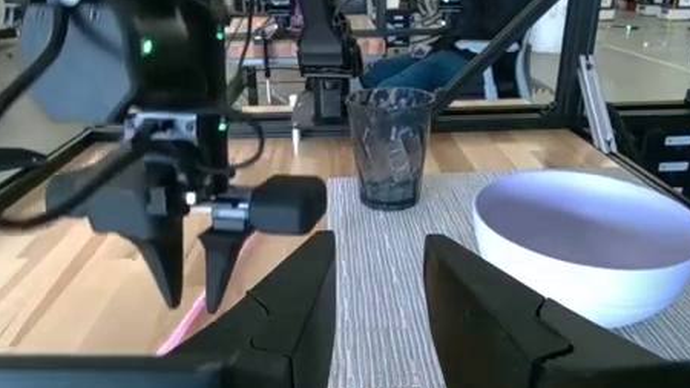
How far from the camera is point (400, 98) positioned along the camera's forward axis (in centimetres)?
55.2

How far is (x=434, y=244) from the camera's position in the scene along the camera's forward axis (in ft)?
0.334

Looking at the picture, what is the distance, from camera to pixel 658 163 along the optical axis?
835mm

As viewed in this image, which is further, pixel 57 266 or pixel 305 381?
pixel 57 266

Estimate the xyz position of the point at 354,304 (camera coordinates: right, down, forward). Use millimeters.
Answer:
(8, 88, 400)

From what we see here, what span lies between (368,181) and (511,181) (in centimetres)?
17.1

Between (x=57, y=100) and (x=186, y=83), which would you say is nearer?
(x=57, y=100)

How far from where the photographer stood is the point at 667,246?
34.8cm

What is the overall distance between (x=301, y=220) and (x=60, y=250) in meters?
0.305

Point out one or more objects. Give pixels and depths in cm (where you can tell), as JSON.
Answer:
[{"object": "table", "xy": [272, 223], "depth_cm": 31.3}, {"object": "pink handle", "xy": [180, 332]}]

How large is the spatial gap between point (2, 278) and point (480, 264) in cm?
48.4

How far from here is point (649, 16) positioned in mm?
4421

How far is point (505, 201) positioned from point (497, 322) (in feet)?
1.226

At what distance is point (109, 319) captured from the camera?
1.271ft

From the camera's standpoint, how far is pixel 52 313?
0.394 m

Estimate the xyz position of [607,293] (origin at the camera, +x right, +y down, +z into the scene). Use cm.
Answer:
(16.2, 6.1, 30.6)

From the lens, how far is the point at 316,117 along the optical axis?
0.771 meters

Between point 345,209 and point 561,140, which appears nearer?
point 345,209
